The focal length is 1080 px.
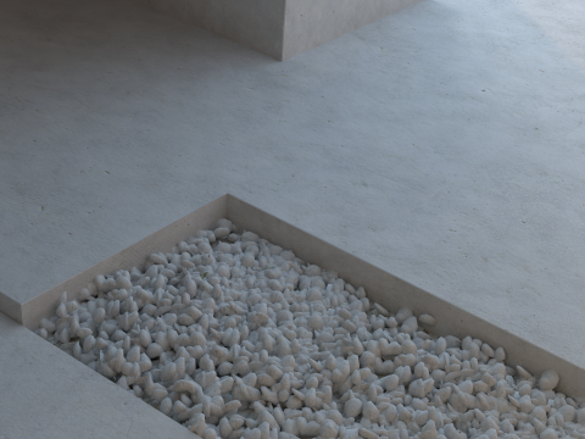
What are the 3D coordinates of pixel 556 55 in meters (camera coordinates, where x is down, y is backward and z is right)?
(-0.62, -4.01, 0.99)

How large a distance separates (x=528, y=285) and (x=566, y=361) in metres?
0.30

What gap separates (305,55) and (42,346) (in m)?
1.69

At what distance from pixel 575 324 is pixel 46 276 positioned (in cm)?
129

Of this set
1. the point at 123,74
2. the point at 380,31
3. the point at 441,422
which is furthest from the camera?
the point at 380,31

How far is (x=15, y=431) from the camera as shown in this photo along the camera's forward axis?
2.27 m

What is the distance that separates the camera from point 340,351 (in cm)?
256

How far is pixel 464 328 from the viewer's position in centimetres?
264

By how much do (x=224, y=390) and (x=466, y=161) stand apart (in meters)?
1.22

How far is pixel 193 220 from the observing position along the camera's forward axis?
115 inches

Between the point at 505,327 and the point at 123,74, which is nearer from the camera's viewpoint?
the point at 505,327

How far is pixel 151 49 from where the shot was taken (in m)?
3.76

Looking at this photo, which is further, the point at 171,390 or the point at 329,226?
the point at 329,226

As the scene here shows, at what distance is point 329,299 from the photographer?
2.75 metres

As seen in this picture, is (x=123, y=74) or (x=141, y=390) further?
(x=123, y=74)

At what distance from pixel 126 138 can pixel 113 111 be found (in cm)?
17

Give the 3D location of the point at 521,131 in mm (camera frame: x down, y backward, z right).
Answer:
(-287, -3457, 740)

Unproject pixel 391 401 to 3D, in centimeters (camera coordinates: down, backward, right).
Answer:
(42, -244, 23)

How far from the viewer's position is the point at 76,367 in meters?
2.45

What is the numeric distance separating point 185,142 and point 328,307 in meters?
0.78

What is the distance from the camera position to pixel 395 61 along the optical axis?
12.6ft

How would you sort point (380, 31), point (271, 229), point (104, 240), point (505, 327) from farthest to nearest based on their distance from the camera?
point (380, 31) → point (271, 229) → point (104, 240) → point (505, 327)

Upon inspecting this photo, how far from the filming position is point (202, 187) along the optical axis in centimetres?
302
